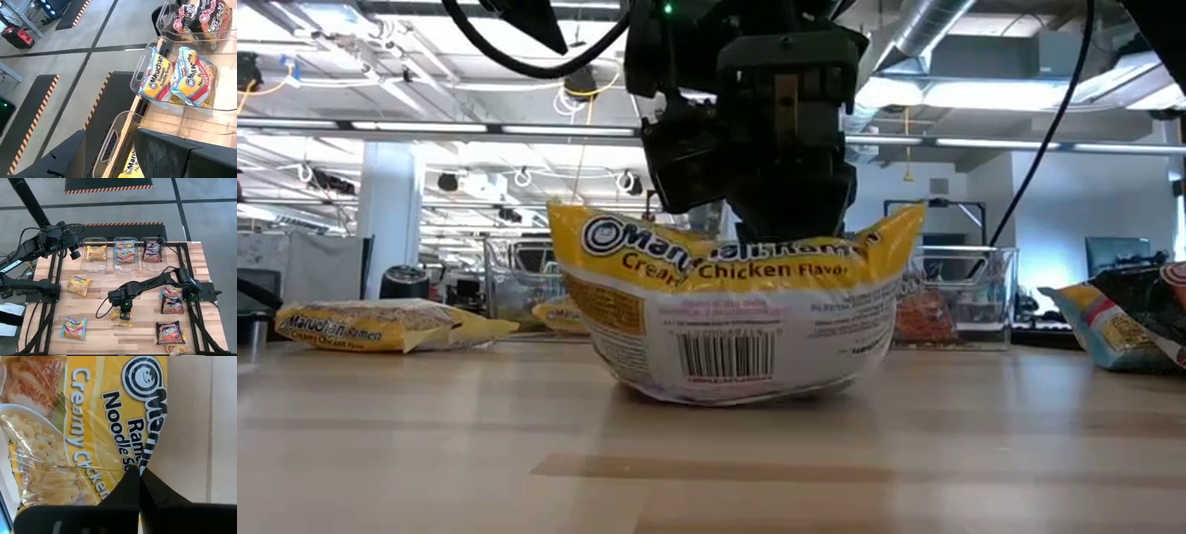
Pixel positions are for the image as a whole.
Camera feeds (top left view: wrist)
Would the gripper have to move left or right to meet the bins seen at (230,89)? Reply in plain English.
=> Right, judging by the image.
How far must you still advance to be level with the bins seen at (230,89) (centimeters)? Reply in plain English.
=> 30.7 cm from the fingertips.
